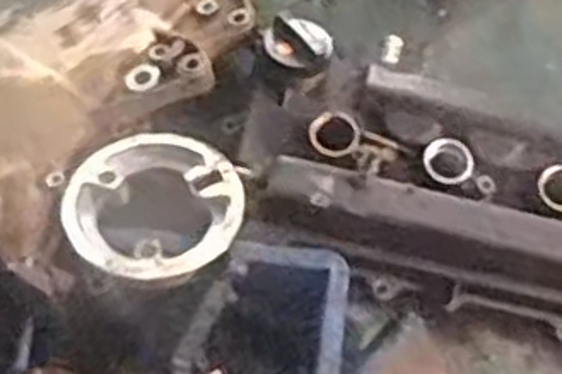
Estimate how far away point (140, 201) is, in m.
0.727
